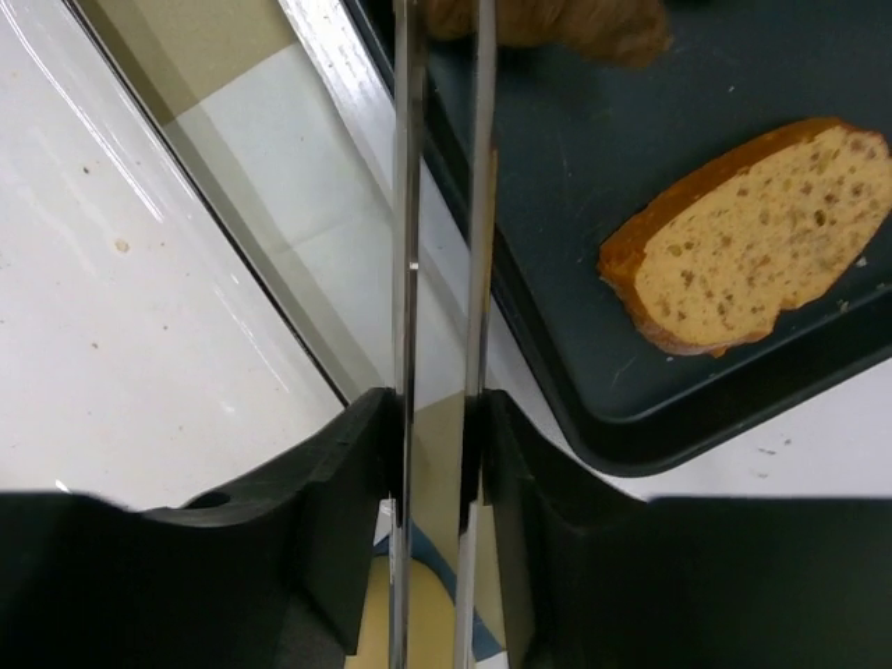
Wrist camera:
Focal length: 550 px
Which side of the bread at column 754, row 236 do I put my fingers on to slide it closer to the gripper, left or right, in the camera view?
Right.

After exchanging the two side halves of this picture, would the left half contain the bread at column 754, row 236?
Yes.

